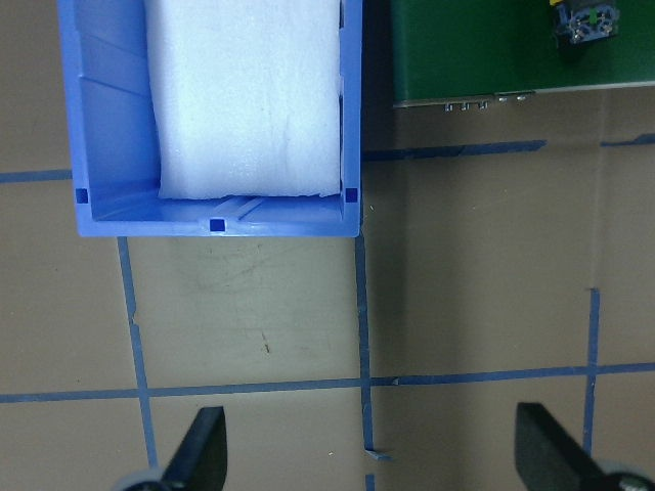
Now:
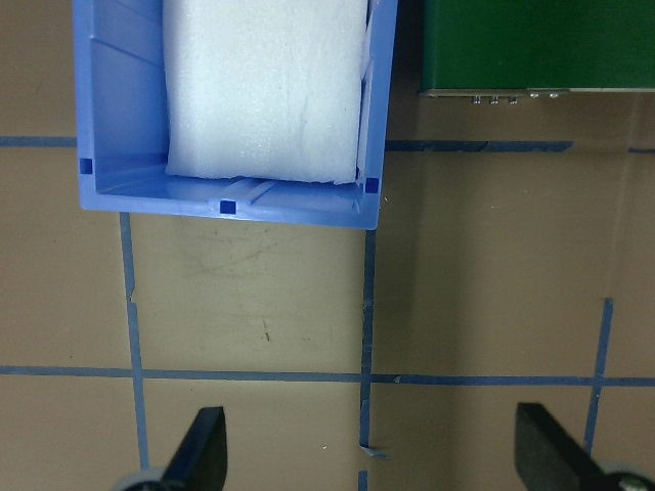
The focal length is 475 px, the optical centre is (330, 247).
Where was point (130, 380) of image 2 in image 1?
[137, 399]
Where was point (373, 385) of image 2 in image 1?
[373, 388]
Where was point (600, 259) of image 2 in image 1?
[582, 251]
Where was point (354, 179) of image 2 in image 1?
[339, 190]
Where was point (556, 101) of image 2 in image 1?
[525, 103]
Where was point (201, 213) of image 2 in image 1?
[192, 232]
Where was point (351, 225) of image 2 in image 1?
[335, 234]
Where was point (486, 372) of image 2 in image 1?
[482, 369]
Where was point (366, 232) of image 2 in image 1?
[355, 241]
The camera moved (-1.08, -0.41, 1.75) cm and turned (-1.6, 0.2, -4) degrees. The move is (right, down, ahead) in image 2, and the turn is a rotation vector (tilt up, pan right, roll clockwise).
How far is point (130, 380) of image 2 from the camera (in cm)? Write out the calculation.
Same point in image 1: (137, 399)
Lens distortion: small
With the camera's turn undone = (137, 399) rotated by (1.6, -0.2, 4) degrees = (127, 371)
Parallax in y = 371 - 380 = -9 px, too small to triangulate
Depth: about 50.5 cm
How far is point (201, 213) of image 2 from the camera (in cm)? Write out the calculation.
Same point in image 1: (192, 232)
Lens distortion: small
With the camera's turn undone = (192, 232) rotated by (1.6, -0.2, 4) degrees = (192, 209)
Parallax in x = 192 - 201 = -9 px, too small to triangulate
Depth: about 31.8 cm
